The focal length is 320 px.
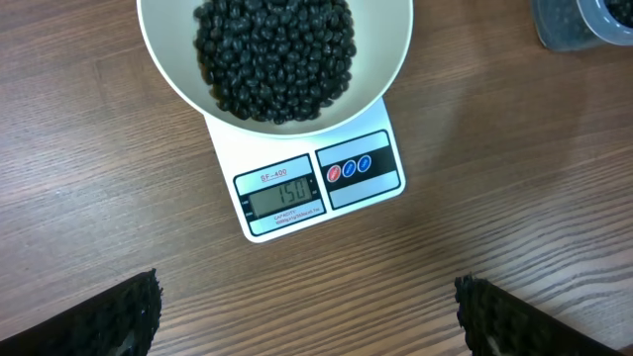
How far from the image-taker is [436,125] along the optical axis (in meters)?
0.32

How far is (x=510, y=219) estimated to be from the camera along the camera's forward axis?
1.074 ft

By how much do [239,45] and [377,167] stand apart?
0.499ft

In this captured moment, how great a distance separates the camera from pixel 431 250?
31.6 cm

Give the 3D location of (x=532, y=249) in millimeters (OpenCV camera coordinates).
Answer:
(224, 75, 331)

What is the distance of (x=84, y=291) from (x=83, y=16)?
238 mm

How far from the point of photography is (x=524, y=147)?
12.99 inches

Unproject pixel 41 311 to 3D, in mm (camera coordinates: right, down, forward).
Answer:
(-234, 114, 270)

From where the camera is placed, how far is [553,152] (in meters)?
0.33

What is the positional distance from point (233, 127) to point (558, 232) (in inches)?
13.69

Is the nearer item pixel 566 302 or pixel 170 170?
pixel 170 170

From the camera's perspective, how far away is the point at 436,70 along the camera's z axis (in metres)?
0.32

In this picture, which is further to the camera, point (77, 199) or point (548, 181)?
point (548, 181)

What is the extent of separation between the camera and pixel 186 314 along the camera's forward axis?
0.29 m

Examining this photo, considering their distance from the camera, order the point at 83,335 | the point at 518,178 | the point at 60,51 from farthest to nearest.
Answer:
1. the point at 518,178
2. the point at 60,51
3. the point at 83,335

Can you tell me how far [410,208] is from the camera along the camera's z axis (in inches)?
12.34

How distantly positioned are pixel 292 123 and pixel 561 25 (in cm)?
27.3

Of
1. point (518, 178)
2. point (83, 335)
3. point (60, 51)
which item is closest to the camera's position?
point (83, 335)

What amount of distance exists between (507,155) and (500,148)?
0.01m

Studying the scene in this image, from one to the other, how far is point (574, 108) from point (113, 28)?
45.9 centimetres

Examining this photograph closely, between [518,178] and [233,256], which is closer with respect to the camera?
[233,256]

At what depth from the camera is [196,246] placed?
0.942 ft

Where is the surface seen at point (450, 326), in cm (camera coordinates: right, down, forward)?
(13.4, 14.9, 31.9)
